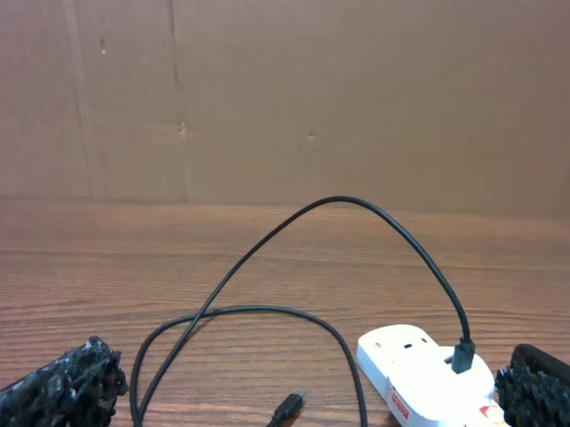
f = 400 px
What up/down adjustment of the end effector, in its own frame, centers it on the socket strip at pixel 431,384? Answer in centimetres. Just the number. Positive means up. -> -13.1
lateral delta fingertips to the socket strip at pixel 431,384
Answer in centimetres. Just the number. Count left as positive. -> -7.2
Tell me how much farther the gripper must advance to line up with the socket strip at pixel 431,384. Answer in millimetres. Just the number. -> 114
